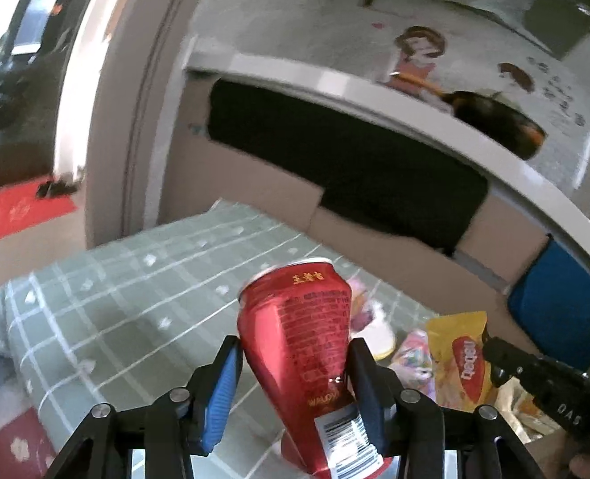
[request] At which pixel can you see the red can, and how far away, in millimeters? Write 'can't see it' for anything that's not in the picture.
[reply] 307,366, 96 mm
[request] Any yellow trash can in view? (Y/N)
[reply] N
[request] From where this photo was taken, how far away is the spot at 173,369? (Unit: millimeters) A rough figure will do.
[reply] about 211 mm
